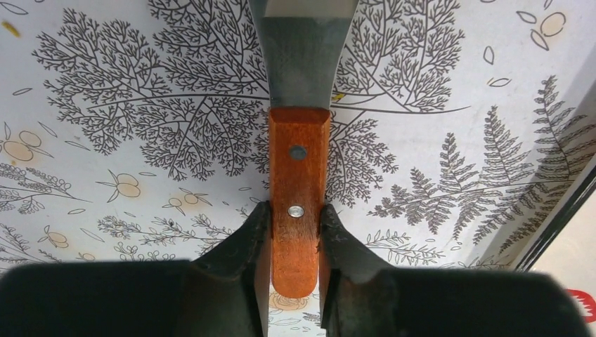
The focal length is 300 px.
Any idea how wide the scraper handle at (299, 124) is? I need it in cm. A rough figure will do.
2 cm
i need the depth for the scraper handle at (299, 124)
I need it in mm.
113 mm
